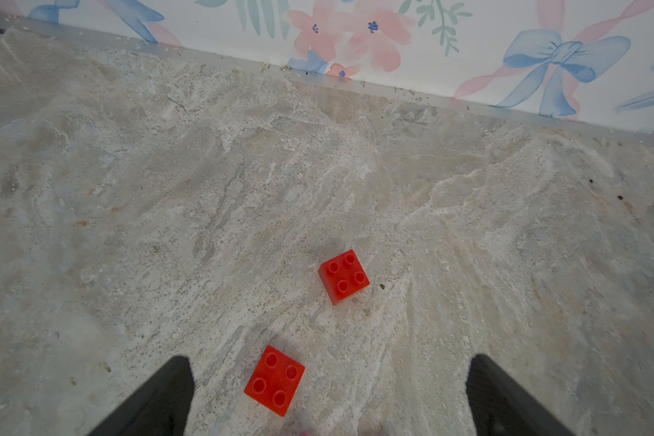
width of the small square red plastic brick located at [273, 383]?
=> 3.1 centimeters.
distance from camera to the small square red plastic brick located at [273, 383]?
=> 21.7 centimeters.
